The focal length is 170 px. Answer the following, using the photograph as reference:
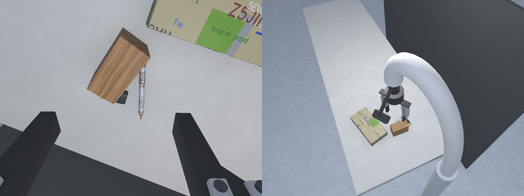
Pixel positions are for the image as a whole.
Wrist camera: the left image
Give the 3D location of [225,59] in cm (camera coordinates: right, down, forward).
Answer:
(13.8, -5.6, 24.5)

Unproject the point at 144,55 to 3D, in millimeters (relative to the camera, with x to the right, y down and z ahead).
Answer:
(15, -49, 188)

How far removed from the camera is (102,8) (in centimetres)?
21.0

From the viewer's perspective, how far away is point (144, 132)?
0.325 meters

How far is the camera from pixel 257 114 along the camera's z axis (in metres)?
0.299

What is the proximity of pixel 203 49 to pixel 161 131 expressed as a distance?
16.7 cm

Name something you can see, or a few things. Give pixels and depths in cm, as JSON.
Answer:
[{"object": "box", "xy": [213, 24], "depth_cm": 19.0}, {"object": "pencil", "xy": [141, 91], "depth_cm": 26.5}, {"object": "block", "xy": [119, 66], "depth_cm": 19.6}]

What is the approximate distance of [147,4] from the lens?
0.207 metres

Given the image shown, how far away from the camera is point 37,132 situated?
0.282 feet

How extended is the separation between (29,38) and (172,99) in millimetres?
233

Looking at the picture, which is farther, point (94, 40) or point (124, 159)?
point (124, 159)

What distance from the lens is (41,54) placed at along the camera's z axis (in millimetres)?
243

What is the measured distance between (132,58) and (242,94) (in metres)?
0.206

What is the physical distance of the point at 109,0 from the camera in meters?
0.205

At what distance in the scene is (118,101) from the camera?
10.69 inches

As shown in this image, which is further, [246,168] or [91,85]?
[246,168]

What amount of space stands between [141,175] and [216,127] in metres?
0.210

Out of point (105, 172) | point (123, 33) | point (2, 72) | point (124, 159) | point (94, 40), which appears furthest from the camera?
point (105, 172)
